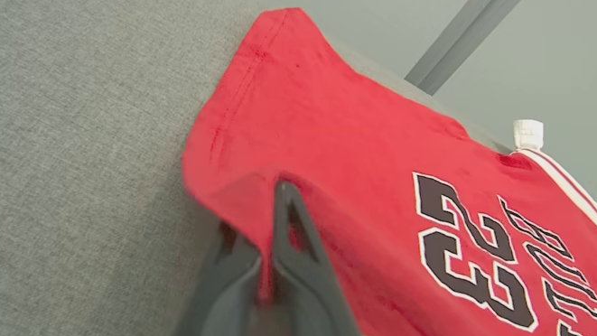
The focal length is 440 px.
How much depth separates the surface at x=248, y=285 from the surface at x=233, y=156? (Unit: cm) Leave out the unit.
14.2
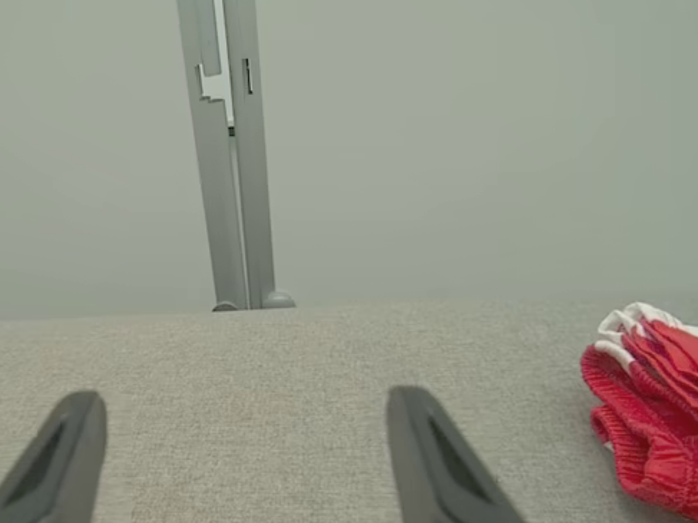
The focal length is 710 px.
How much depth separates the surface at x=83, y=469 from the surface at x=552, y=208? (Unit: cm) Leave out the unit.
74.2
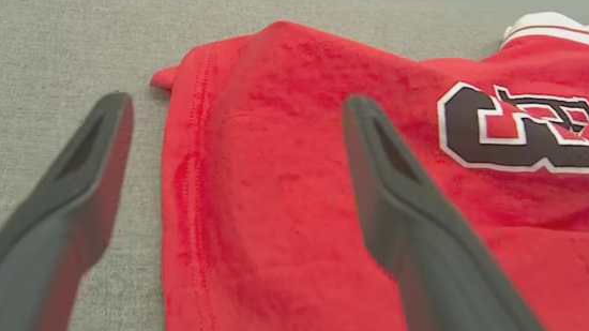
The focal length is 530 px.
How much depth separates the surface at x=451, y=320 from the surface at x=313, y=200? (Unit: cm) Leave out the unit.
15.9
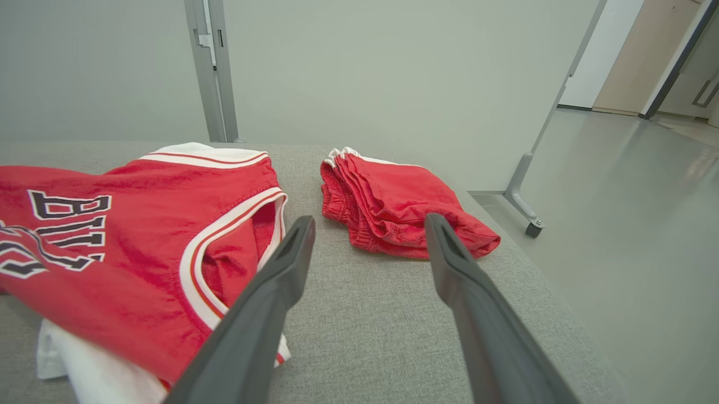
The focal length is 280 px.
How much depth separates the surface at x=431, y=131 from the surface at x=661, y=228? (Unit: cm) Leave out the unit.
26.7
